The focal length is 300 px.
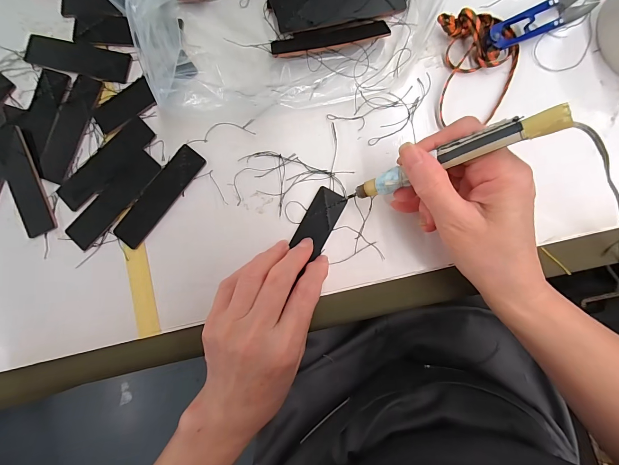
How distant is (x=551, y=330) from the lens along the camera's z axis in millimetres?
172

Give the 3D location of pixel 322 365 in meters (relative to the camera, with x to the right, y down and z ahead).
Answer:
(0.015, 0.145, 0.324)

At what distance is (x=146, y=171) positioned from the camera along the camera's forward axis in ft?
0.815

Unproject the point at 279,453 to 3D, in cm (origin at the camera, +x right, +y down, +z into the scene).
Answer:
(-3.2, 24.0, 32.6)

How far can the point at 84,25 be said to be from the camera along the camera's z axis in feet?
0.859

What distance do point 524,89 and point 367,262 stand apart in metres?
0.184

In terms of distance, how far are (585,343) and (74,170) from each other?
1.284 ft

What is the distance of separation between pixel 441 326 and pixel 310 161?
9.73 inches

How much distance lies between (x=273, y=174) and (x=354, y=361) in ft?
0.737

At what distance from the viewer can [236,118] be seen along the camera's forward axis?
0.245 m

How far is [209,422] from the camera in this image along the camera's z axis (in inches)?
8.00

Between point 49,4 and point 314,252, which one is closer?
point 314,252

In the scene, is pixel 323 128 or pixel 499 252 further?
pixel 323 128

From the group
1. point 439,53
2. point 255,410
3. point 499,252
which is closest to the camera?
point 499,252

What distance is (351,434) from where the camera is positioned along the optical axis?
292 millimetres

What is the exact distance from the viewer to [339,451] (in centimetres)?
29.0

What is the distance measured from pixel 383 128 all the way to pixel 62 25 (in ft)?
0.970

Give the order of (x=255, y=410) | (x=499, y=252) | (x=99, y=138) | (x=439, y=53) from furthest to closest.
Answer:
(x=99, y=138), (x=439, y=53), (x=255, y=410), (x=499, y=252)

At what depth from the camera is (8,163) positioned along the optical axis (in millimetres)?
261

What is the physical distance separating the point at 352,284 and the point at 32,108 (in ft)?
1.029

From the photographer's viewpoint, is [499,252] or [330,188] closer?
[499,252]

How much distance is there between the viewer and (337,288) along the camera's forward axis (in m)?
0.231

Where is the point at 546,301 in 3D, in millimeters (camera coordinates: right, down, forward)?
(144, 42, 174)
